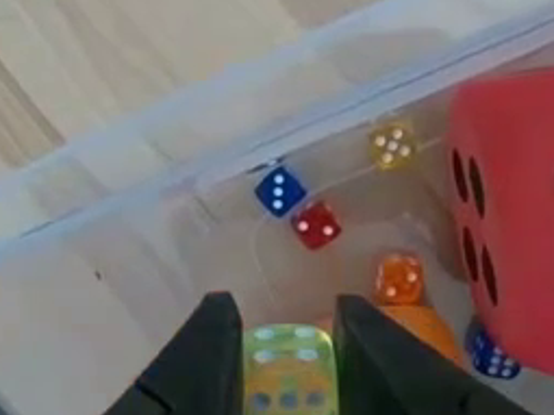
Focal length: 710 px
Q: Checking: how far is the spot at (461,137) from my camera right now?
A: about 206 millimeters
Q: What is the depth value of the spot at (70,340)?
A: about 275 millimeters
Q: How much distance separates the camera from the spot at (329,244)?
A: about 261 millimeters
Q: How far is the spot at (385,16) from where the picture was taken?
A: about 247 millimeters
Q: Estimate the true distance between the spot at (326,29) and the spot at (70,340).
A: about 154 millimeters
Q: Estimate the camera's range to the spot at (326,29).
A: about 249 millimeters
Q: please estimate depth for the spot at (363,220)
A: about 259 millimeters
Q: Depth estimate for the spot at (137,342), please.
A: about 274 millimeters
